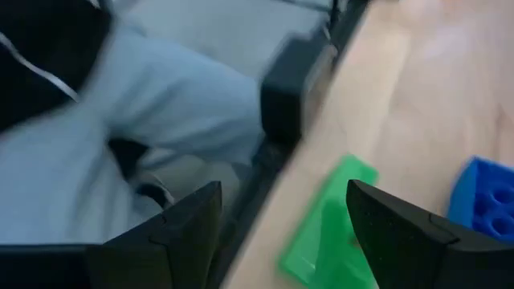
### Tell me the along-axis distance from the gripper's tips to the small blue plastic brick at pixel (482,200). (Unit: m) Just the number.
0.011

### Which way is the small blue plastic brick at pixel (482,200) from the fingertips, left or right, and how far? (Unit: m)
right 0.096

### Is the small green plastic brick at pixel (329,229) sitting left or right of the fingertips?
right

